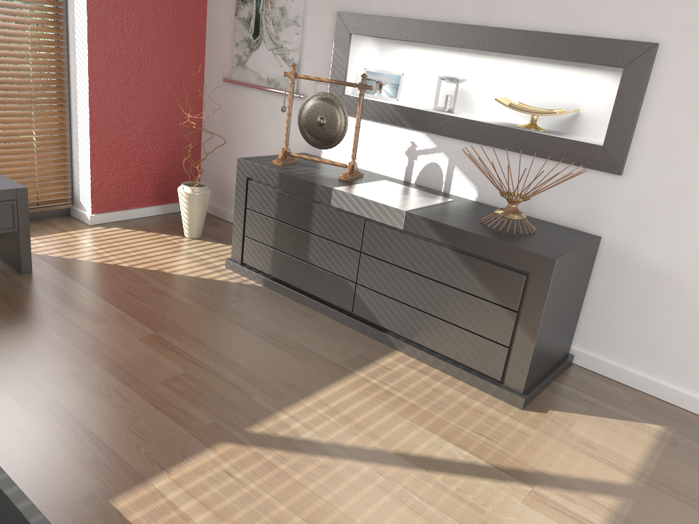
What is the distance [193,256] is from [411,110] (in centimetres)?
144

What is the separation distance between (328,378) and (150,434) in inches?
28.0

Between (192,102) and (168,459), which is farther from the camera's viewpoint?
(192,102)

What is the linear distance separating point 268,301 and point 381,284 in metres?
0.62

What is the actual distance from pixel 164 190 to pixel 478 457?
2.84 metres

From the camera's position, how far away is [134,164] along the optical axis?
12.4ft

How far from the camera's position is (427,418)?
2.18 metres

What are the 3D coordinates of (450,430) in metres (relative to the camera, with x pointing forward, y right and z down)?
(2.13, 0.36, 0.59)

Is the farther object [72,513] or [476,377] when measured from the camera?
[476,377]

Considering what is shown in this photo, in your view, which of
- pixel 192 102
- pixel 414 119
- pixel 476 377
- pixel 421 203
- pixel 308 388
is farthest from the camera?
pixel 192 102

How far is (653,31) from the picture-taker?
7.55ft

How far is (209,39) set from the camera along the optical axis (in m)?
3.88

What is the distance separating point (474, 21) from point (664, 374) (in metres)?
1.74

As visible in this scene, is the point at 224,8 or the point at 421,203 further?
the point at 224,8

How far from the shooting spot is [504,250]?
2251 millimetres

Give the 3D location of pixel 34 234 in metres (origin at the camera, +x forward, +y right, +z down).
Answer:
(3.40, -1.77, -0.16)

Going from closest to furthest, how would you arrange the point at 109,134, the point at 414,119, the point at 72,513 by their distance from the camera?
1. the point at 72,513
2. the point at 414,119
3. the point at 109,134

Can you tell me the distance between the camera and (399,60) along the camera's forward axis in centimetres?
331

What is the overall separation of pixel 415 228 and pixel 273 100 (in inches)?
62.4

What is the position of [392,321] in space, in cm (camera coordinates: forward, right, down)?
(265, 19, 26)

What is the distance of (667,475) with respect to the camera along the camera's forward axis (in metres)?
2.04

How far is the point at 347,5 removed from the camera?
316 centimetres

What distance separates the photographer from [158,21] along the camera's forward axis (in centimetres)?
360
